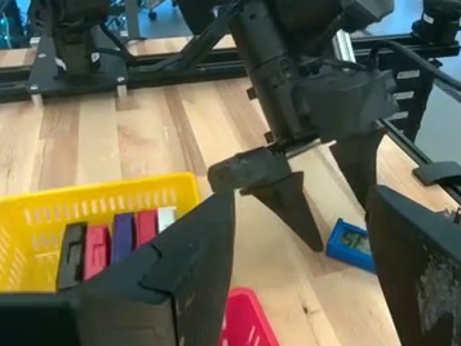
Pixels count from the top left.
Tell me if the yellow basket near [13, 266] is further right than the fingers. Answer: nope
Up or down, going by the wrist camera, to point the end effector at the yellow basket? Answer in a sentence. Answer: For the jaws to point directly at the yellow basket, the camera frame direction is down.
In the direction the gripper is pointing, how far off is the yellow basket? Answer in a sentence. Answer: Only counting the approach direction, the yellow basket is forward of the fingertip plane by 16.0 cm.
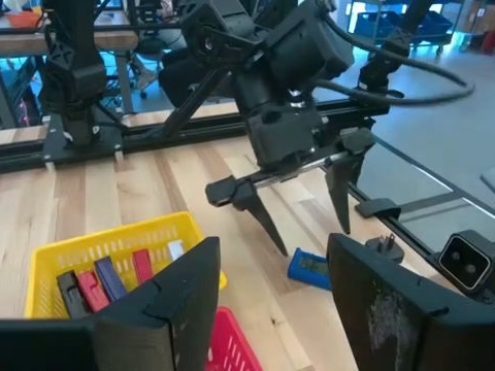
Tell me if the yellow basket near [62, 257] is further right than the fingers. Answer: nope
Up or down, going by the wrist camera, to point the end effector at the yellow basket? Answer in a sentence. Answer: For the jaws to point directly at the yellow basket, the camera frame direction is down.
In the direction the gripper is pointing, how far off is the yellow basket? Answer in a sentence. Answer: Only counting the approach direction, the yellow basket is forward of the fingertip plane by 18.0 cm.
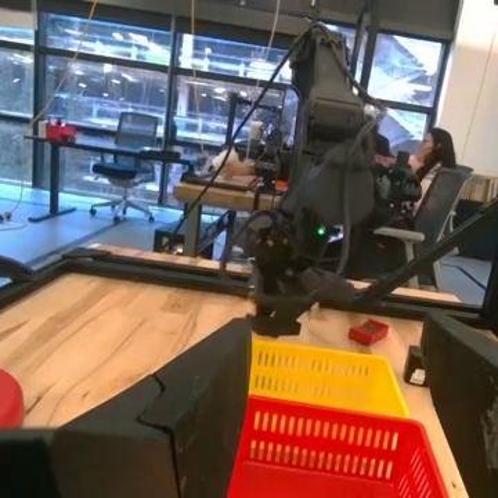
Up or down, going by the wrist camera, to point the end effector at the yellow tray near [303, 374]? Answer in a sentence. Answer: For the jaws to point directly at the yellow tray, the camera frame direction is down.
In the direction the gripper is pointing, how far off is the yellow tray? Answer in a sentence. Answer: Only counting the approach direction, the yellow tray is forward of the fingertip plane by 30.1 cm.
